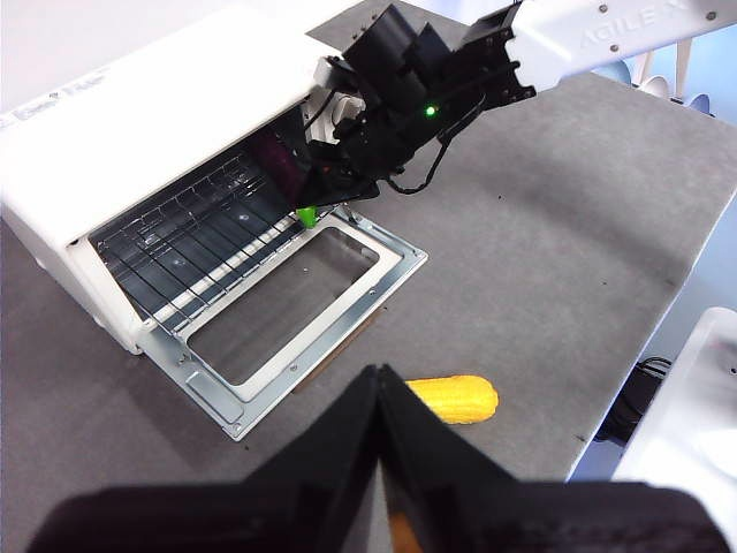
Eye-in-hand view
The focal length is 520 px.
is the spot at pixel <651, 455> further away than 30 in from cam no
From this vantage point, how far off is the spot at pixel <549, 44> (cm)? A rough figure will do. 38 cm
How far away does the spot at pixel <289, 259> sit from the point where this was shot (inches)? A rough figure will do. 26 in
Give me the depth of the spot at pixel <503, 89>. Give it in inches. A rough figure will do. 17 in
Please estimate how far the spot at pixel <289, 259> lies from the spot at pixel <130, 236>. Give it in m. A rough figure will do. 0.19 m
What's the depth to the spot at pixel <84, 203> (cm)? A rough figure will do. 43 cm
